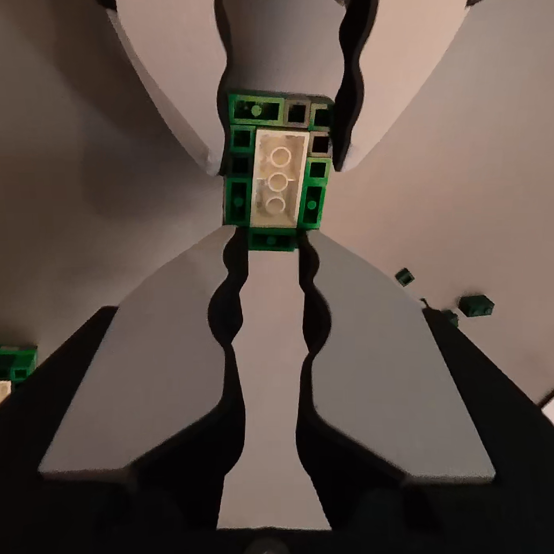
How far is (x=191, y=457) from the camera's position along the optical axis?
0.07 m

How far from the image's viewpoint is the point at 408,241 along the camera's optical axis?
231mm

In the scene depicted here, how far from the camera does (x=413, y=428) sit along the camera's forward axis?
0.07 m

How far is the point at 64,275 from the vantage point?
7.82 inches

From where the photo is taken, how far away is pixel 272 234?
14.1 cm

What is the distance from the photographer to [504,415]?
0.238 ft

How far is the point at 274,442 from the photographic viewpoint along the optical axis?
0.29 m

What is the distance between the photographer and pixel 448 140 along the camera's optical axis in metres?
0.21

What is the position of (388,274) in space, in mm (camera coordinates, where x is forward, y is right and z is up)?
(240, 61, 3)

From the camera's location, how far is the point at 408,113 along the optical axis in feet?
0.64
